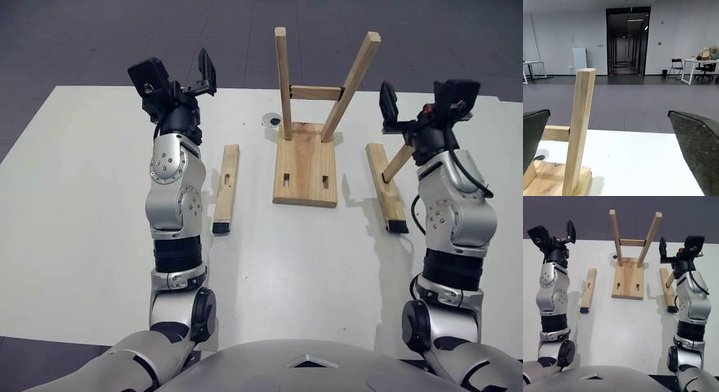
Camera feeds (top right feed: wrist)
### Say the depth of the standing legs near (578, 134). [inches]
~7.0 in

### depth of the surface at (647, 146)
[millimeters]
~359 mm

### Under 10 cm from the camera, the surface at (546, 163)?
No

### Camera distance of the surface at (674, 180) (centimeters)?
~26.4 cm

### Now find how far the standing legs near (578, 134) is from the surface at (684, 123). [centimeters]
~14.8 cm

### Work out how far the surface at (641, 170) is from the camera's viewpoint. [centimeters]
~28.1 cm

